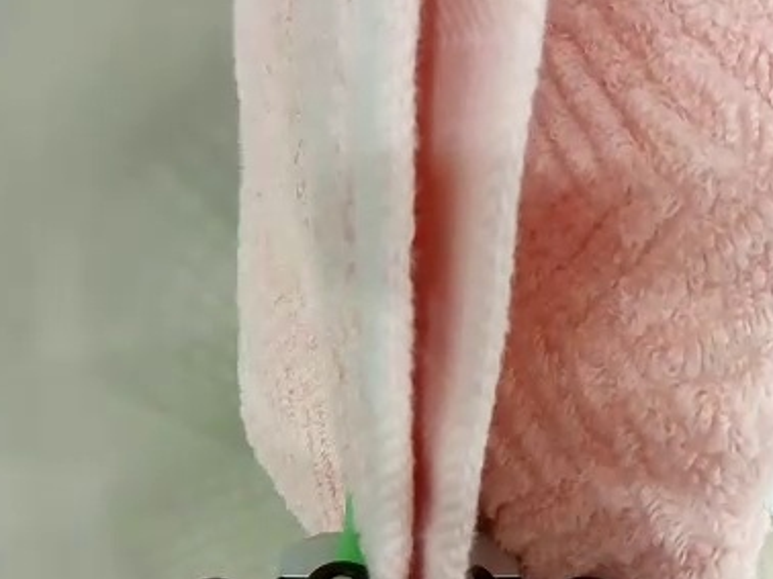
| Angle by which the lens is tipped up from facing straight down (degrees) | 24 |
